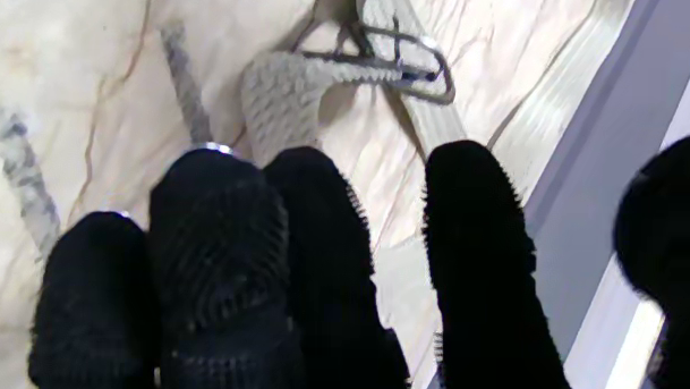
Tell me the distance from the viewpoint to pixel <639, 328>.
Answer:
16.5 inches
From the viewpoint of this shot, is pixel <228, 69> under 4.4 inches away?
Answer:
no
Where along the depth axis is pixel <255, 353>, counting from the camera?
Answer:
3.2 inches
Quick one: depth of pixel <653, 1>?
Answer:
26.5 inches
